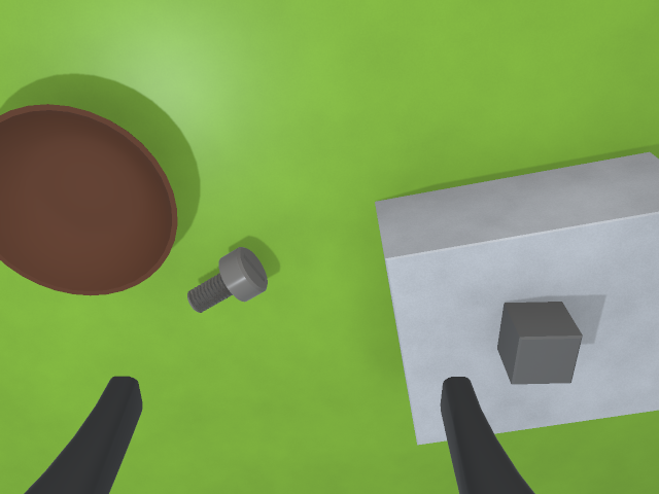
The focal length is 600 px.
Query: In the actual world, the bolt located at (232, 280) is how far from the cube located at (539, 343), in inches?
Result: 6.6
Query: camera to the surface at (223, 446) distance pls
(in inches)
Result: 17.9
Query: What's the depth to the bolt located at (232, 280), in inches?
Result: 13.6
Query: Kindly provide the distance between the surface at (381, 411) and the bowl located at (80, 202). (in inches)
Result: 9.8
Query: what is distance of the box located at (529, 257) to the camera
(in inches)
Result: 11.7
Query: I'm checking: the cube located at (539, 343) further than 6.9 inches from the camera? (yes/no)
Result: Yes.
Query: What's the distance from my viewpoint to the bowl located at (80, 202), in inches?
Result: 13.7
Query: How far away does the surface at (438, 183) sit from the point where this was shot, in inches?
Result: 13.7
